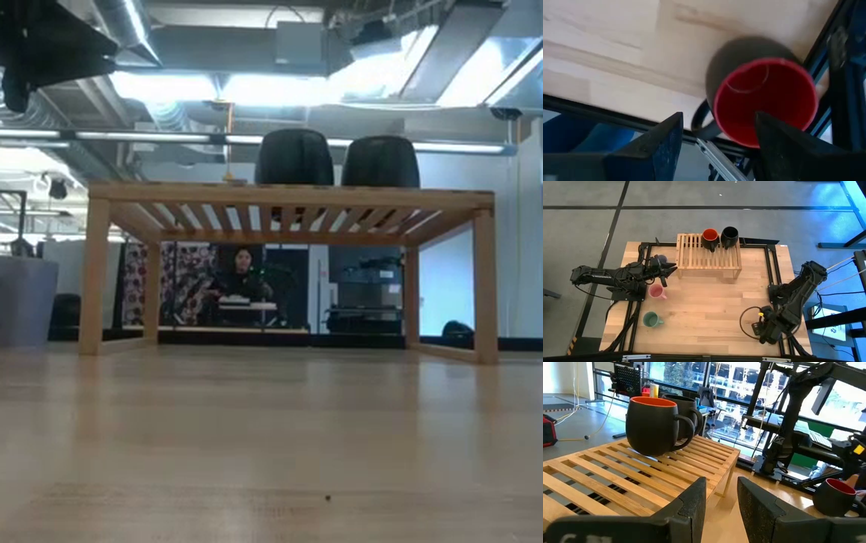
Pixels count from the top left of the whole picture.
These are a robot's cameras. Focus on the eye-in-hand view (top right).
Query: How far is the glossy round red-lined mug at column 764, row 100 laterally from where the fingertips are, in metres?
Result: right: 0.075
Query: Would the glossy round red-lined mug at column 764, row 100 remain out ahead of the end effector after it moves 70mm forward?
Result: yes
